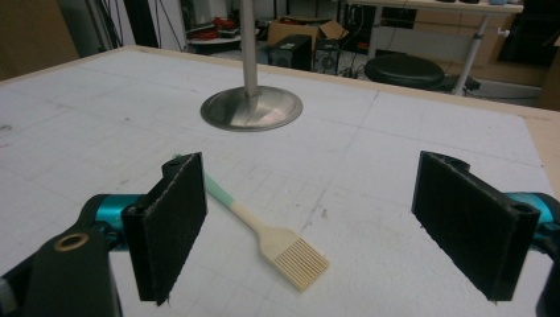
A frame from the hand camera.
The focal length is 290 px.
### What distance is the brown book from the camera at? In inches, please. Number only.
not in the image

